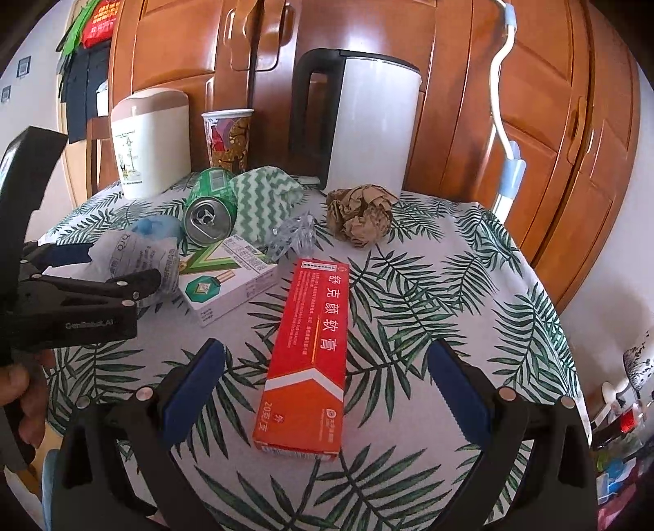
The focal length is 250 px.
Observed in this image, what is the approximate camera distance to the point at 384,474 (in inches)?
4.09

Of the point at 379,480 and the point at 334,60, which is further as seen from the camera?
the point at 334,60

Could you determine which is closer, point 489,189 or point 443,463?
point 443,463

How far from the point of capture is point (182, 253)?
0.239 meters

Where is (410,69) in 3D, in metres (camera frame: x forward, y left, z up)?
(0.241, -0.116, 0.270)

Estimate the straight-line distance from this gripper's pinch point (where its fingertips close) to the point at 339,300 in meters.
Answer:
0.042

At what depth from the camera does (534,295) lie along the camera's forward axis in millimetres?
222

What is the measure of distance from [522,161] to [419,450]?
391 mm

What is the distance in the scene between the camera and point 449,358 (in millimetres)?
86

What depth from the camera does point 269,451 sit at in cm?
10.1

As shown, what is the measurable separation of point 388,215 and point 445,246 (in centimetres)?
10.3

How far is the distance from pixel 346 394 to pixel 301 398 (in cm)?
4.4

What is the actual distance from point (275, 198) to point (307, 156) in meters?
0.113

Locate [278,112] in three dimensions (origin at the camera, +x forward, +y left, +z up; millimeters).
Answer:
(386, 81, 289)

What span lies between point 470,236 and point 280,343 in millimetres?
315

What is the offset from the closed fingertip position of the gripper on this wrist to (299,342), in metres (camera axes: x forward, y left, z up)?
(0.009, 0.015, -0.004)

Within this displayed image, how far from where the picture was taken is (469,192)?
18.06 inches

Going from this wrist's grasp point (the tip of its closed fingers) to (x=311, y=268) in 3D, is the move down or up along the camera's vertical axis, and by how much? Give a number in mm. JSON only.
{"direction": "up", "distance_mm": 39}

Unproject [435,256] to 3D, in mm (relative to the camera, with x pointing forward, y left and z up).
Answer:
(277, -132, 18)

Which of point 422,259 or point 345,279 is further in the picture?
point 422,259

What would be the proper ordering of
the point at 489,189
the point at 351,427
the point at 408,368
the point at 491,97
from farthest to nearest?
the point at 489,189 > the point at 491,97 > the point at 408,368 > the point at 351,427

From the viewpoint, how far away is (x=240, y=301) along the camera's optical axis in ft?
0.628

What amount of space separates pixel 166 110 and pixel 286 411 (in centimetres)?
45.7

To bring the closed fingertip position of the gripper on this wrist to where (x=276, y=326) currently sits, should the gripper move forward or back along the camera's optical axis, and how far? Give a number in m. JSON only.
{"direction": "forward", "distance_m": 0.053}

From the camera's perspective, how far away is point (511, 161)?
0.272 metres

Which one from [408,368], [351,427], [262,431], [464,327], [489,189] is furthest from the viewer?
[489,189]

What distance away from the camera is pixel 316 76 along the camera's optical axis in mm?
343
